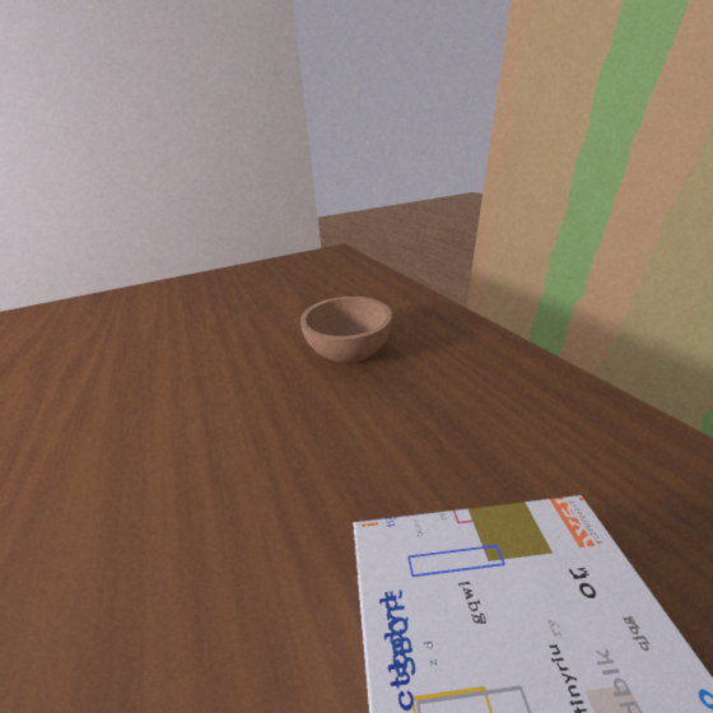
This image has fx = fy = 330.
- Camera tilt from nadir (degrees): 56
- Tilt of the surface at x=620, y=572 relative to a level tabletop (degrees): 0
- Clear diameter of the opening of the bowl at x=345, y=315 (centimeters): 7.3
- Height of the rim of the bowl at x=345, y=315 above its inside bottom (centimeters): 3.3
